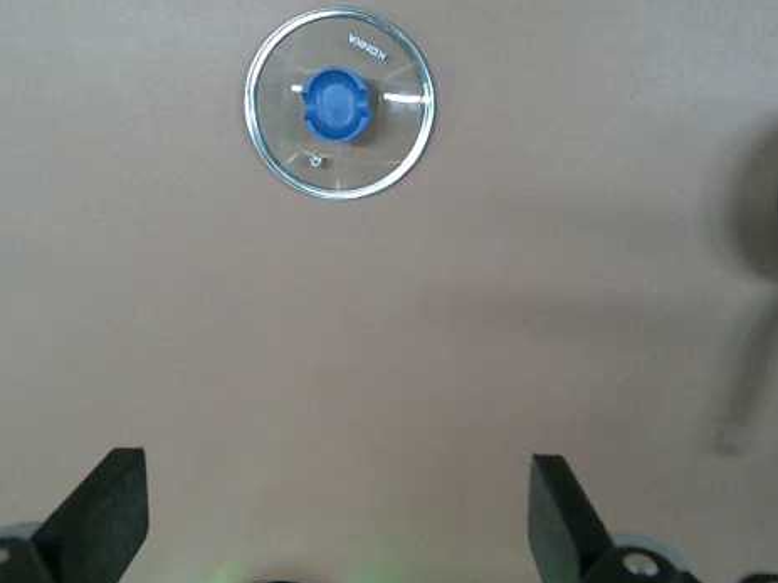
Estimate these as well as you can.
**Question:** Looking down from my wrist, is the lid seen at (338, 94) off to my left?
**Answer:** Yes.

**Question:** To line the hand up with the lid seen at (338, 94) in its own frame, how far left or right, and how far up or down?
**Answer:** Move the gripper 25 mm left and 154 mm up.

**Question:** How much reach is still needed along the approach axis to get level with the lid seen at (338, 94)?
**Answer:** 392 mm more.

